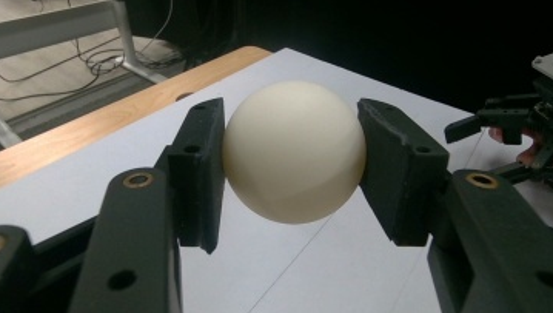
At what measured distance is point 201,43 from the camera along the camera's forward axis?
1985 mm

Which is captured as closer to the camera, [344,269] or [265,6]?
[344,269]

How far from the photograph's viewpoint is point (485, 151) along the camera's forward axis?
0.47 m

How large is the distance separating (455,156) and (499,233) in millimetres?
441

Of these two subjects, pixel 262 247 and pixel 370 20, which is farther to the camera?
pixel 370 20

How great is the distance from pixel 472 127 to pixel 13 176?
0.56 meters

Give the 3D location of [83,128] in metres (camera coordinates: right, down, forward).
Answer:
(-0.286, -0.041, 0.488)

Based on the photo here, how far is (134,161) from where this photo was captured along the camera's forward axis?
15.95 inches

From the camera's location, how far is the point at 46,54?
7.070 feet

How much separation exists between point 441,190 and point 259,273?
0.24 metres

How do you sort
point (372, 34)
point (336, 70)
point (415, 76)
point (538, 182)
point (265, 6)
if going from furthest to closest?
point (265, 6), point (372, 34), point (415, 76), point (336, 70), point (538, 182)

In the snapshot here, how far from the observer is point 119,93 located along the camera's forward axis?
6.064ft

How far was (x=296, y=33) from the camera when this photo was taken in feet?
5.27

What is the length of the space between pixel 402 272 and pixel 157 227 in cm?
30.4

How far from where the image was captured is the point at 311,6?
4.839 feet

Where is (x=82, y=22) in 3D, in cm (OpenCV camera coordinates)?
(-102.4, -70.8, 172.8)

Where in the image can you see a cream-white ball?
[293,151]

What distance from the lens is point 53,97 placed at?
176.9 centimetres
